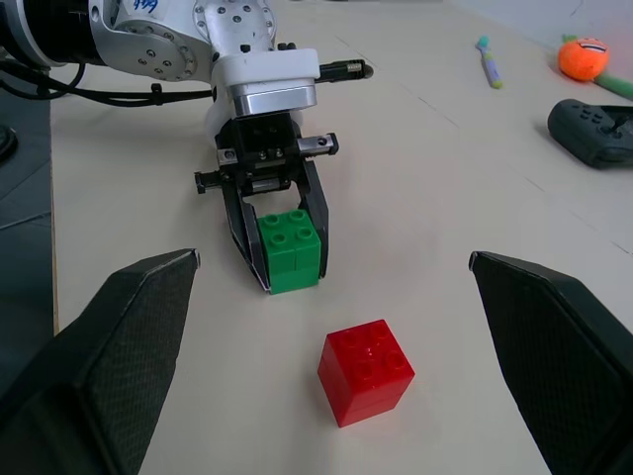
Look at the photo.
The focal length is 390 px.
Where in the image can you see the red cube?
(364, 372)
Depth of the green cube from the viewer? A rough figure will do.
The depth is 218 millimeters.
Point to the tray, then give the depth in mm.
I can't tell, because I don't see any tray.
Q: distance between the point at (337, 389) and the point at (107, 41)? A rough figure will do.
252 millimeters or so.
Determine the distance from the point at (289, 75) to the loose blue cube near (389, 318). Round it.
I can't see the loose blue cube here.
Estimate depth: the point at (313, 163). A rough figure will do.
It's 254 millimeters away.
